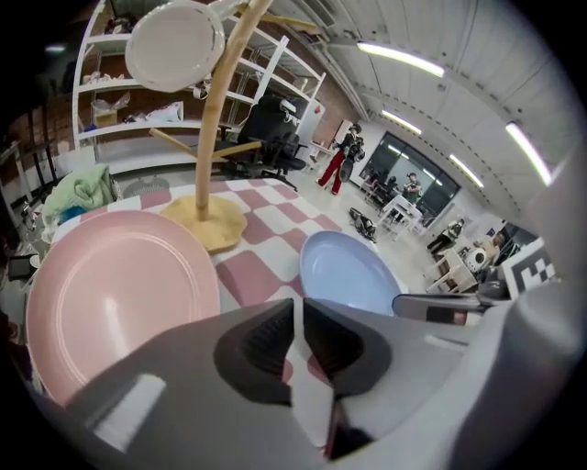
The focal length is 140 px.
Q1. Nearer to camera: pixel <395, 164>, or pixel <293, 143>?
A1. Pixel <293, 143>.

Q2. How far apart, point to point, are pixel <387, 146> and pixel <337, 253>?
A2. Approx. 5.94 meters.

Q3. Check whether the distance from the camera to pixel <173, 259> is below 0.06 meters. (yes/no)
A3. No.

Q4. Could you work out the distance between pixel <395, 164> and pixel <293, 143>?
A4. Approx. 4.60 meters.

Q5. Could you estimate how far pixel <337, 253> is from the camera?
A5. Approx. 0.30 meters.

